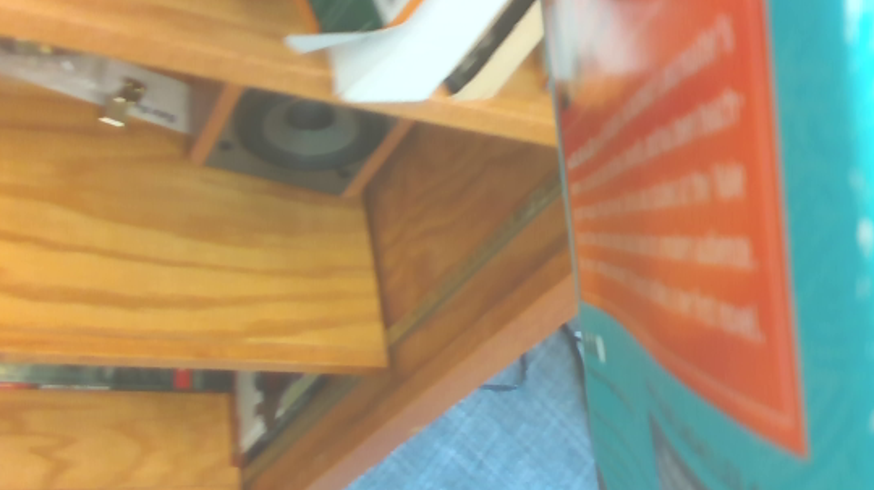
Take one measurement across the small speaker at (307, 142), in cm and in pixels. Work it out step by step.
Physical span ~ 11.6 cm
Edge pixels: (225, 124), (367, 156)
Span in the image = sqrt((367 - 225)**2 + (156 - 124)**2) = 146 px
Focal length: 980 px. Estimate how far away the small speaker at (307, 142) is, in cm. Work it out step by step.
Depth = focal length * physical span / span in the image = 980 * 11.6 / 146 = 77.9 cm
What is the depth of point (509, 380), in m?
1.407
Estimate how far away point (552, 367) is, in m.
1.459
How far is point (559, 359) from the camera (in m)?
1.473
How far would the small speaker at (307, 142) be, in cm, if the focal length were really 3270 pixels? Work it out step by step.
Depth = focal length * physical span / span in the image = 3270 * 11.6 / 146 = 259.8 cm
